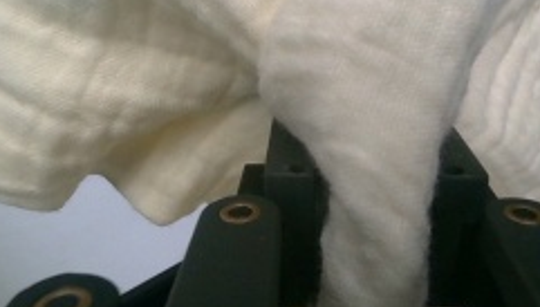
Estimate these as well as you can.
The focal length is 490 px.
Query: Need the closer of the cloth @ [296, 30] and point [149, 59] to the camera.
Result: The closer one is the cloth @ [296, 30].
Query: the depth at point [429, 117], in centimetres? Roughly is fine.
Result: Roughly 8 centimetres.
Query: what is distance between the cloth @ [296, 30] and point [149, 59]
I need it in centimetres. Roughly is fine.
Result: 4 centimetres or so.
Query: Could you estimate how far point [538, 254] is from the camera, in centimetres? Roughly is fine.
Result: Approximately 6 centimetres.
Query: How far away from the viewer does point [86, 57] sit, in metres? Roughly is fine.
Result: I'd say 0.11 metres.
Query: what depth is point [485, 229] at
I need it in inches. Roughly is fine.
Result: 3 inches or so.
